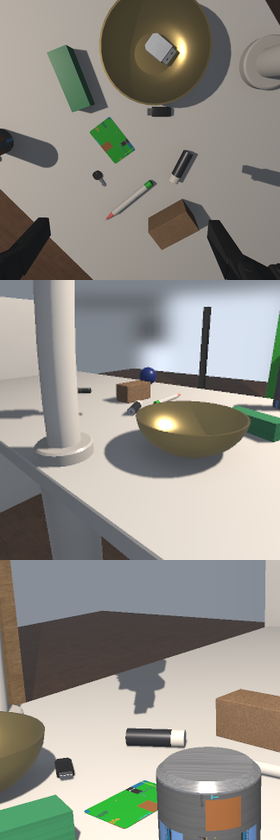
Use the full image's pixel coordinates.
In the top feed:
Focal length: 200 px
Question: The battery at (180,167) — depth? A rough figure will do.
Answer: 40 centimetres.

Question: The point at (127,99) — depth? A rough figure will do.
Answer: 39 centimetres.

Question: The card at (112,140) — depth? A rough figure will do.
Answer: 41 centimetres.

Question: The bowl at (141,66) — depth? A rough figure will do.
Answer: 37 centimetres.

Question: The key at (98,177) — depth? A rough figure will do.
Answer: 43 centimetres.

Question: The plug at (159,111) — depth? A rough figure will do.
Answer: 38 centimetres.

